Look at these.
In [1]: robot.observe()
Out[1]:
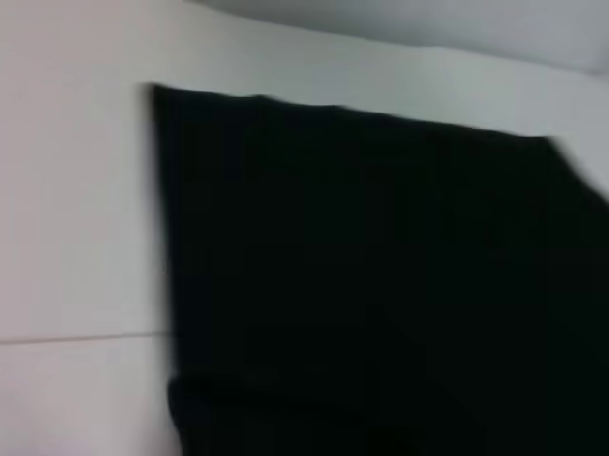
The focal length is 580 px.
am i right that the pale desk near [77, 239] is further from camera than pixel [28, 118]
No
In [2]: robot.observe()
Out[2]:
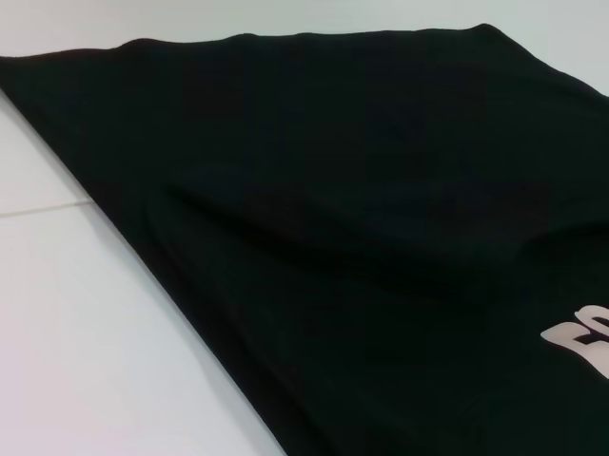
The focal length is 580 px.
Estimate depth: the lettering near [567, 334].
Roughly 308 mm
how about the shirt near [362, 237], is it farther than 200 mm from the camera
Yes
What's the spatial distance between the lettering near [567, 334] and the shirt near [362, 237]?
Roughly 118 mm
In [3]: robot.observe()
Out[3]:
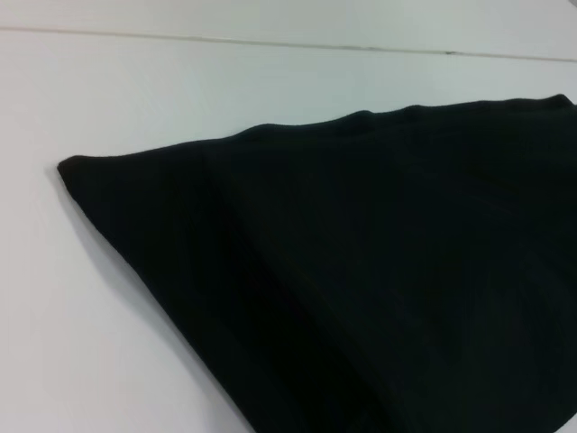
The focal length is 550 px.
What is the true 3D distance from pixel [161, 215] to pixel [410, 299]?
Roughly 136 mm
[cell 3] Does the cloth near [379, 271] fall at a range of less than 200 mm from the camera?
No
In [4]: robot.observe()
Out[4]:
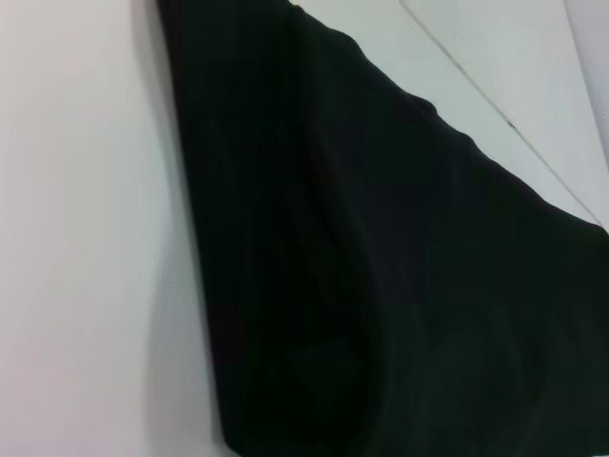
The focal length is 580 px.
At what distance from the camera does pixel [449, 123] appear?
Roughly 426 mm
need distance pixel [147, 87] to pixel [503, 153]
Roughly 394 mm
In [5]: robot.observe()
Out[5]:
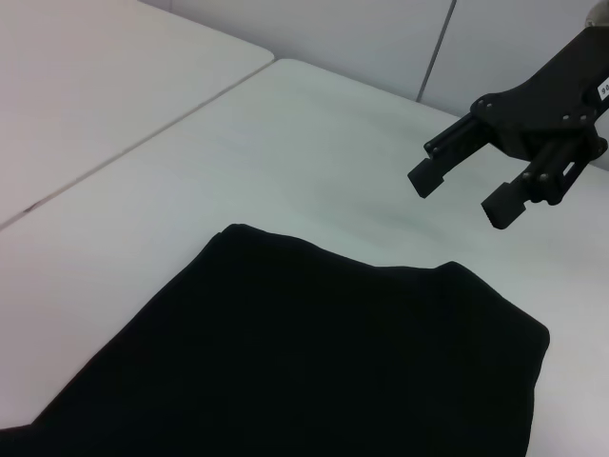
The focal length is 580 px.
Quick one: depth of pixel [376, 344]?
Roughly 388 mm
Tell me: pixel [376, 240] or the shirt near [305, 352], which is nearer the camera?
The shirt near [305, 352]
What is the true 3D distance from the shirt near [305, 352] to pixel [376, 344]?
Roughly 51 mm
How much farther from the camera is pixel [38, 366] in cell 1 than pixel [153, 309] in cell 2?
41 mm
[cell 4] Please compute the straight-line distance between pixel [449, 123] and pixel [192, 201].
Roughly 279 mm
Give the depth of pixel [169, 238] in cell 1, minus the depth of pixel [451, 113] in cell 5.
-380 mm
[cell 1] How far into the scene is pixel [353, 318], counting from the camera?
Roughly 399 mm
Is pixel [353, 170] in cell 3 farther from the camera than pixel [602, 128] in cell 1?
No
